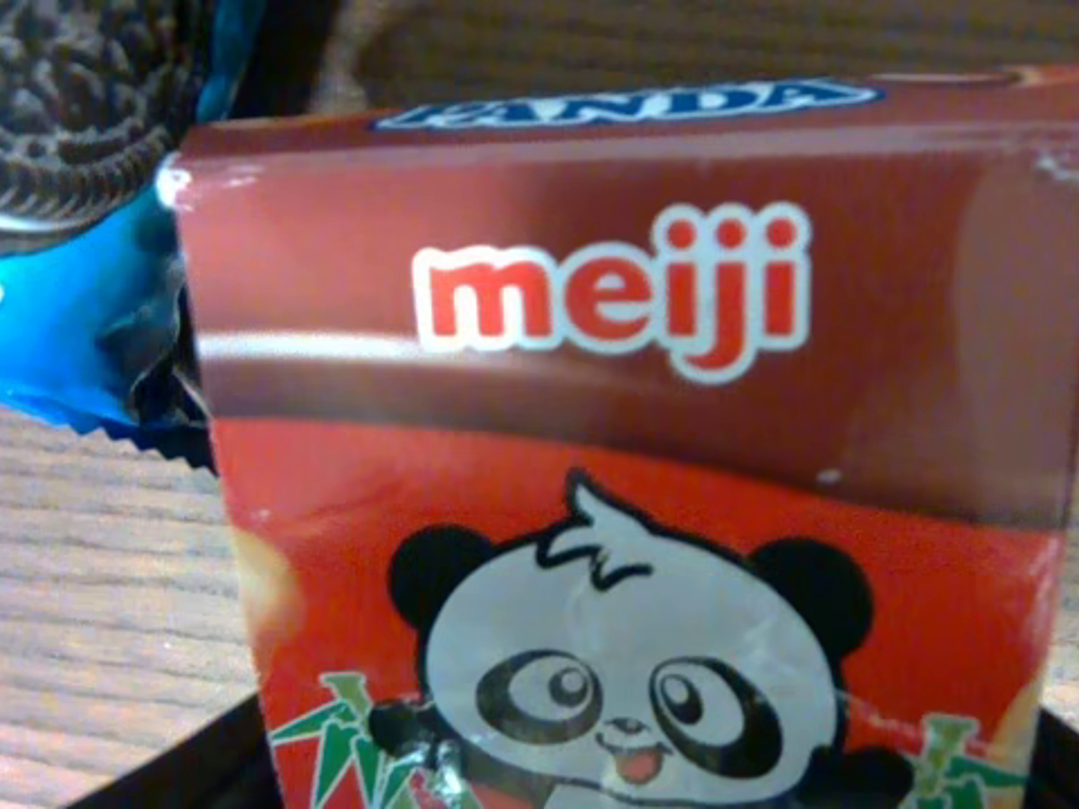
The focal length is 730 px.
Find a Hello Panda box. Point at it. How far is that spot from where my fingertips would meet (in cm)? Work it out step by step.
Where the fingertips would meet: pixel (632, 663), depth ≈ 9.5 cm
Hello Panda box: pixel (646, 340), depth ≈ 5.1 cm
Ahead = object depth − fingertip depth = 5.1 − 9.5 = -4.4 cm
Right of the fingertips ≈ 0.1 cm
Down from the fingertips ≈ -3.8 cm
Distance = √(ahead² + right² + down²) = √((-4.4)² + 0.1² + (-3.8)²) = 5.8 cm
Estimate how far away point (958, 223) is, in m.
0.048
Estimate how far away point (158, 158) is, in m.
0.062
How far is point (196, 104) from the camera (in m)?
0.064
